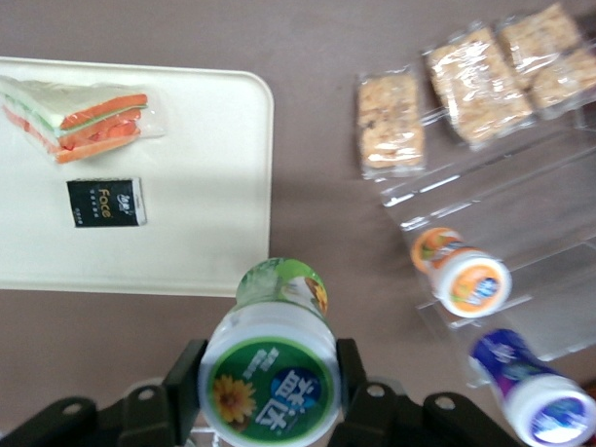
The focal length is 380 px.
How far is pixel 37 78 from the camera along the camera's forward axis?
1.313 ft

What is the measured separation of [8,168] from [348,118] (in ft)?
1.29

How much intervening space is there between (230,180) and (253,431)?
33.3 centimetres

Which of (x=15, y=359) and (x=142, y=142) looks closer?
(x=142, y=142)

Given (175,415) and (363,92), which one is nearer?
(175,415)

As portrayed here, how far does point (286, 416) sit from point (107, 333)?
0.44 metres

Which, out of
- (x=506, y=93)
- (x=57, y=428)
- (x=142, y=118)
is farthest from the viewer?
(x=142, y=118)

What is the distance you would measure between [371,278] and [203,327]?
23.1 cm

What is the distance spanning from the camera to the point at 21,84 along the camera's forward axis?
36.9 centimetres

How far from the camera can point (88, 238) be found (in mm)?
455

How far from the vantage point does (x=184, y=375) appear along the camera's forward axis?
117 mm

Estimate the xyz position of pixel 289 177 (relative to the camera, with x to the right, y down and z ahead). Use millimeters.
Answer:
(-10, -54, 443)

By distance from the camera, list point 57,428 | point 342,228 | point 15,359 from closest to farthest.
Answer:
point 57,428, point 342,228, point 15,359

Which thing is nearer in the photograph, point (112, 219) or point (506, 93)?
point (506, 93)

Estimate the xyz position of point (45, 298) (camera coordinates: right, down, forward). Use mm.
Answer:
(-324, 96, 477)

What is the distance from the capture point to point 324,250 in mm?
471

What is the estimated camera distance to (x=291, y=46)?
0.40 meters

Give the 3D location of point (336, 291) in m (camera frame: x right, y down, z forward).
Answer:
(0.050, 0.089, 0.488)

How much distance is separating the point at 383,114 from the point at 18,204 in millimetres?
432

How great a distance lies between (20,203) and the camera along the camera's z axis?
44.0cm

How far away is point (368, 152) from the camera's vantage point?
384 mm

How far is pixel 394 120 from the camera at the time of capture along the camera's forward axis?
38.2 cm
